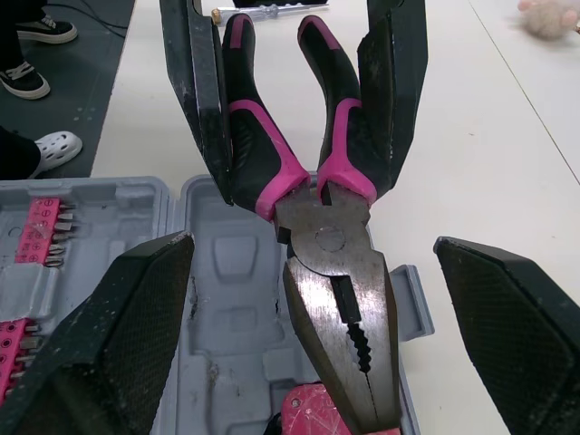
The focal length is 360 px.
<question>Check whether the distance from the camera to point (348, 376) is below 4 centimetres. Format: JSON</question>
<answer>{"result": false}</answer>
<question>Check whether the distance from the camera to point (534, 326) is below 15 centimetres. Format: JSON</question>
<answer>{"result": true}</answer>
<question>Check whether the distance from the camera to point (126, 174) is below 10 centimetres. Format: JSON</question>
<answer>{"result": false}</answer>
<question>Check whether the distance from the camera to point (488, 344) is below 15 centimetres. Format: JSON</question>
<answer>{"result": true}</answer>
